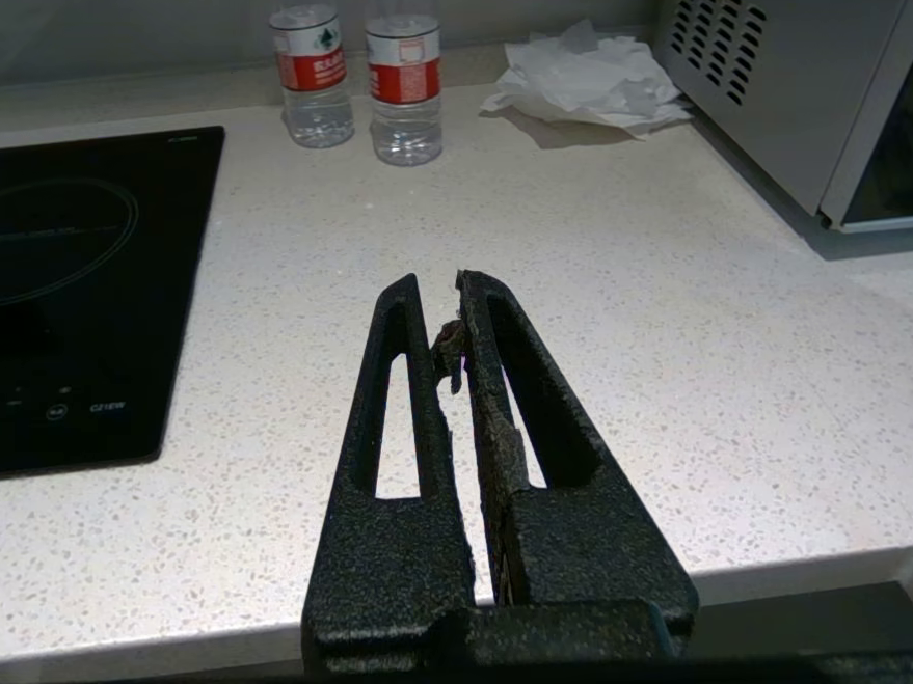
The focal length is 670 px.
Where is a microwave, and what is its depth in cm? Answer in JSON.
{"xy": [860, 52], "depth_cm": 42.0}
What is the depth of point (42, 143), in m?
0.687
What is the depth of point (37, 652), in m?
0.306
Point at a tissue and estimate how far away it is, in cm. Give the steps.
Position in the image: (588, 78)
Endpoints: (508, 60), (678, 89)
Size in pixels = sqrt((678 - 508)^2 + (89 - 60)^2) = 172 px
Physical size ≈ 17.2 cm
Depth = focal length * physical size / size in pixels = 670 * 17.2 / 172 = 67.0 cm
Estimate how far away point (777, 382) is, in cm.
40.2
